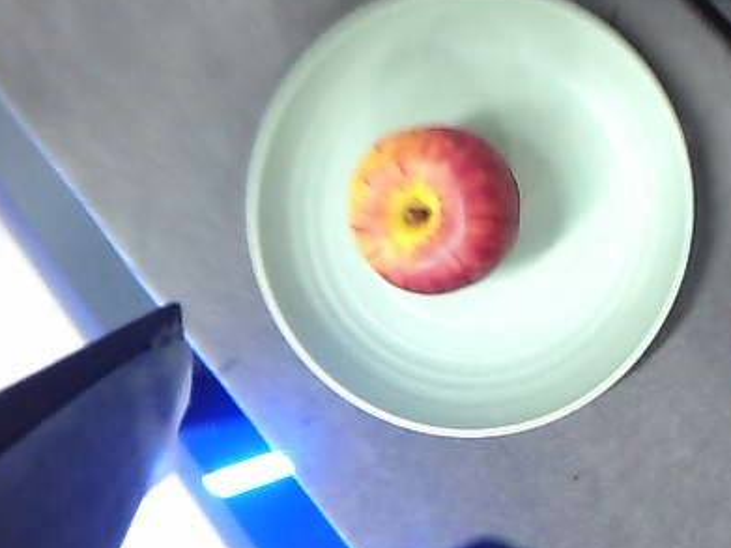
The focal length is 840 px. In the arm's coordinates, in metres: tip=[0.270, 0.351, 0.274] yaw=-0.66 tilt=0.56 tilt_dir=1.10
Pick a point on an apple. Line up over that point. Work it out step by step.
Apple: pixel (432, 212)
Going straight down, the gripper lands at: (534, 322)
Offset right in the image ≈ -0.037 m
Offset up in the image ≈ 0.042 m
Image right, in the arm's axes = (cos(yaw), sin(yaw)) = (cos(-0.66), sin(-0.66)) = (0.790, -0.613)
Image up, in the arm's axes = (-sin(yaw), cos(yaw)) = (0.613, 0.790)
Move = offset right × image right + offset up × image up = -0.037 × (0.790, -0.613) + 0.042 × (0.613, 0.790) = (-0.003, 0.056) m
Target = tip + move = (0.270, 0.351) + (-0.003, 0.056) = (0.267, 0.407) m
Length of the move = √((-0.003)² + 0.056²) = 0.056 m
Lined up before moving (within 0.02 m)? 0.056 ≥ 0.02, so no
